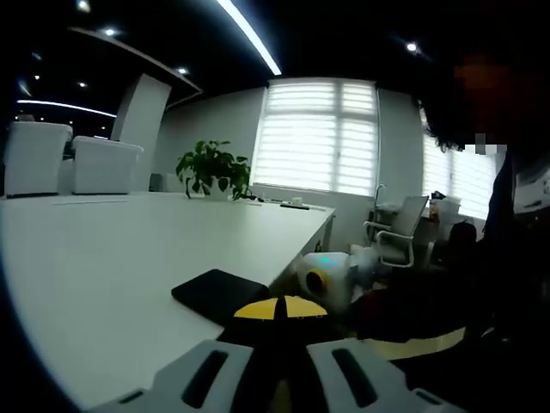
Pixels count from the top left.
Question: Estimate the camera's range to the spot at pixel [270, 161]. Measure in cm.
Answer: 256

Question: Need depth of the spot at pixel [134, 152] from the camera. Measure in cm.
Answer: 63

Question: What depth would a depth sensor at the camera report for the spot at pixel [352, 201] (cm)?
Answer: 219

